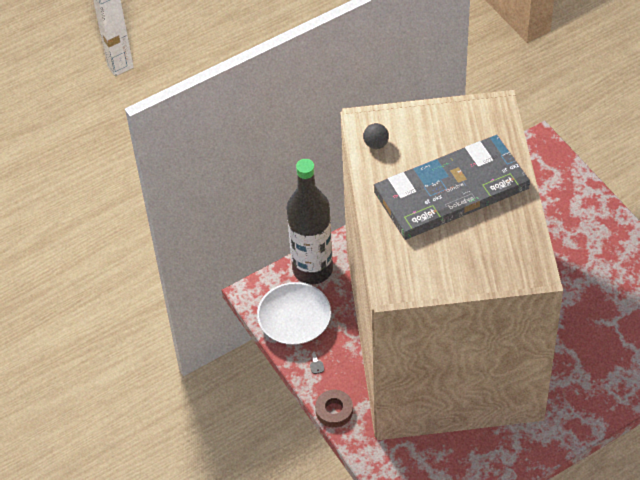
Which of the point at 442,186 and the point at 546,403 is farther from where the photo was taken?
the point at 546,403

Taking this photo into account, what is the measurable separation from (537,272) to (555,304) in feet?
0.189

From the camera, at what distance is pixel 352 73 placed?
3.210 m

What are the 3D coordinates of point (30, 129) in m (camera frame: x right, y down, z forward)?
(-0.736, -0.281, 4.111)

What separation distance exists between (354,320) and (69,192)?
4.230 ft

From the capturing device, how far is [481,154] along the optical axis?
260.0 centimetres

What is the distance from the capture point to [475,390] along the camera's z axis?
105.38 inches

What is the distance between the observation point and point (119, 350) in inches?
145.93

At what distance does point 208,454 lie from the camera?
3.538 m

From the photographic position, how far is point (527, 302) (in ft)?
8.139

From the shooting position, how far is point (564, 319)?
2905mm

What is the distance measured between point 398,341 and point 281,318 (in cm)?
44.1

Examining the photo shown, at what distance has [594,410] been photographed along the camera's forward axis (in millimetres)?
2793

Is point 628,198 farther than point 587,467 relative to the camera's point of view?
Yes

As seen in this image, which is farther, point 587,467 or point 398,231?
point 587,467

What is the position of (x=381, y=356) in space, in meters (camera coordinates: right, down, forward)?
(0.097, 0.184, 2.559)

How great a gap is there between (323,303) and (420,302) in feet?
1.571

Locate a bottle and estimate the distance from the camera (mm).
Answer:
[309, 228], 2833 mm
